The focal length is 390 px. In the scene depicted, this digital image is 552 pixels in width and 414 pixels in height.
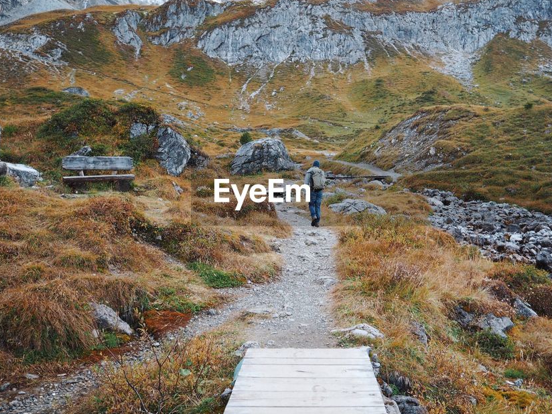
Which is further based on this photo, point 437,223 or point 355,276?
point 437,223

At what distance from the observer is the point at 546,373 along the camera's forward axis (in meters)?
7.49

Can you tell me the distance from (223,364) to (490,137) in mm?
45164

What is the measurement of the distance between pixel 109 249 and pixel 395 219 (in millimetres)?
14294

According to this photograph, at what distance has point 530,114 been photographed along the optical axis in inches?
1773

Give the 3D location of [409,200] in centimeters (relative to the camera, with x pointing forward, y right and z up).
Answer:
(2878, 1017, 50)

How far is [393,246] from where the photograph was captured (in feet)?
44.2

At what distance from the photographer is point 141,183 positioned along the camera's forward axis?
1961cm

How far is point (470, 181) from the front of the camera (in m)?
33.9

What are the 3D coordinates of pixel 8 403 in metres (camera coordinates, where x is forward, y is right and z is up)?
(6.09, -3.68, -2.72)

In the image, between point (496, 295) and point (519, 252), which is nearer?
point (496, 295)

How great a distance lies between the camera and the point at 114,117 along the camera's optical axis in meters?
24.2

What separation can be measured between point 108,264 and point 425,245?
35.0 ft

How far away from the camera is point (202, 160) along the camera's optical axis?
1074 inches

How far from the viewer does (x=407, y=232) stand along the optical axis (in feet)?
52.2

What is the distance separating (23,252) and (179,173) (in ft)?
50.9

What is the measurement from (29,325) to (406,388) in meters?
6.27

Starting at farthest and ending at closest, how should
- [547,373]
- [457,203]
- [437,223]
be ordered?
[457,203]
[437,223]
[547,373]

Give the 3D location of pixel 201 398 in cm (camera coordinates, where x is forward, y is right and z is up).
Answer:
(575, -100, -264)

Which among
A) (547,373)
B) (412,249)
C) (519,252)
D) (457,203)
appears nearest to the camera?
(547,373)

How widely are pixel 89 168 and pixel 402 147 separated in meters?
42.3

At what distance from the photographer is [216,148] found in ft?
163

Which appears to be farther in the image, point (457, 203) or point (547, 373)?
point (457, 203)
